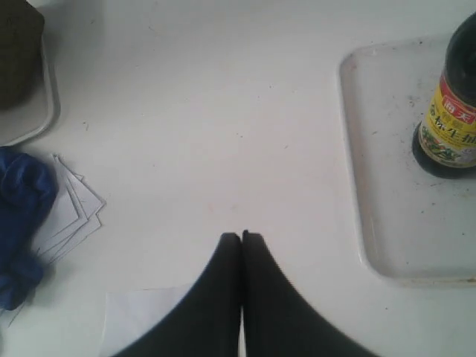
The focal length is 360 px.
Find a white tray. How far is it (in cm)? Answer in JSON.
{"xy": [417, 222], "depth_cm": 34.4}
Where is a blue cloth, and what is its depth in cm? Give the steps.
Position in the image: (27, 181)
Edge pixels: (28, 155), (28, 292)
Size in pixels = 292 - 155 = 137 px
True size: about 16.6 cm
Depth = focal length * true size / size in pixels = 360 * 16.6 / 137 = 43.6 cm
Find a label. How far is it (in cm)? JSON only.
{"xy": [448, 126], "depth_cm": 27.5}
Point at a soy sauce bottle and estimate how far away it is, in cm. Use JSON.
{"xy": [443, 144], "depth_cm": 29.9}
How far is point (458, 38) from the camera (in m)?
0.23
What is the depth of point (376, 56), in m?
0.42
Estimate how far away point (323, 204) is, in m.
0.37
